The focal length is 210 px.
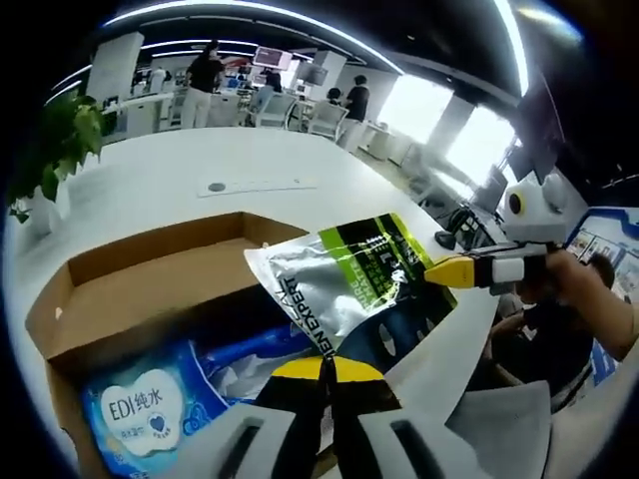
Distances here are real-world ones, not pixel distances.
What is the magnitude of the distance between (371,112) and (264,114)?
10.777ft

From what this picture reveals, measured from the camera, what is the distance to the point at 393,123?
12.762ft

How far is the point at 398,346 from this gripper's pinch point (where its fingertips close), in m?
0.065

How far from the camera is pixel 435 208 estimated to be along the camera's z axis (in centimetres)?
200.3

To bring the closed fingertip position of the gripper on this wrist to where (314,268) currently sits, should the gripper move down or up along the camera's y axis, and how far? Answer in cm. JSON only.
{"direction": "up", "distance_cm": 4.5}

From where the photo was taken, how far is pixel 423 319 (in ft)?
0.541

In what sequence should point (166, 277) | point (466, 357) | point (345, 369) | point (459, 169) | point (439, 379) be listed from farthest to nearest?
1. point (459, 169)
2. point (466, 357)
3. point (439, 379)
4. point (166, 277)
5. point (345, 369)

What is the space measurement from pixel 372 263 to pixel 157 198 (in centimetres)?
43.1

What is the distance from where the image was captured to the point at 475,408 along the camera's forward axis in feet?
0.693

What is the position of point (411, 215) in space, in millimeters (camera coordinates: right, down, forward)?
(276, -152, 655)

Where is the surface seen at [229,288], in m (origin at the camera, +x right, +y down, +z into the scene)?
(-0.084, 0.024, 0.162)

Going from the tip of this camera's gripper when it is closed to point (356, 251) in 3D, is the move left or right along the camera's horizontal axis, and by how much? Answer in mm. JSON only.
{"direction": "right", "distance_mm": 24}

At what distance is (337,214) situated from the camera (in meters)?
0.477

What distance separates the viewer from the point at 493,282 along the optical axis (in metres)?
0.141

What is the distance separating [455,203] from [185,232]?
217.5 centimetres

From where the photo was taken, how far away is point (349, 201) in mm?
549

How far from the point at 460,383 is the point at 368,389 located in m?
0.324

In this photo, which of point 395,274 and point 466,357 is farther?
point 466,357

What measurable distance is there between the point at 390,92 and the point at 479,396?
5.509 metres

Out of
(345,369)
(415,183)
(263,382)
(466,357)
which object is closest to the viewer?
(345,369)

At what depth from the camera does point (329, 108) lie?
7.617 ft

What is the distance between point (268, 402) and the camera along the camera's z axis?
0.064 m

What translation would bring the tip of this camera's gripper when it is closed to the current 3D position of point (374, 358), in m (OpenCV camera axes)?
(0.035, 0.019, 0.011)

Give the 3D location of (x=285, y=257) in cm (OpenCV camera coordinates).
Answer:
(-2.8, -0.2, 13.2)

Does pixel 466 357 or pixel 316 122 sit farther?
pixel 316 122

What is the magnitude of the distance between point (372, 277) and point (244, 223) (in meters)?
0.219

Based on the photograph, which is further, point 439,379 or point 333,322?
point 439,379
